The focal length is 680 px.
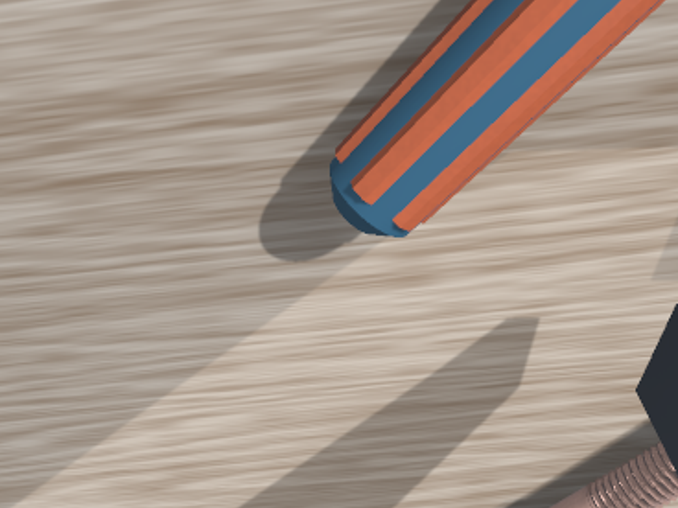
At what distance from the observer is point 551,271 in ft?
0.36

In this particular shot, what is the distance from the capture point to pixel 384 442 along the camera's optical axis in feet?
0.44

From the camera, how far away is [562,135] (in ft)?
0.31

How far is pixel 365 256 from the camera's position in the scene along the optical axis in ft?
0.34

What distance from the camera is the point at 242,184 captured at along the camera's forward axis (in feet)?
0.31

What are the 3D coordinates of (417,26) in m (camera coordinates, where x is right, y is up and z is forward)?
(0.009, 0.027, 0.083)

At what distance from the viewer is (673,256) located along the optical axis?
10.9 centimetres

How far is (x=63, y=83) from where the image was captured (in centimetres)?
8.3

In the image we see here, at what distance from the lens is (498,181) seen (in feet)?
0.32

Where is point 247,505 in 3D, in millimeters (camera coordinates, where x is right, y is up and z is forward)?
(-20, -54, 144)

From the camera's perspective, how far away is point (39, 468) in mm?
132
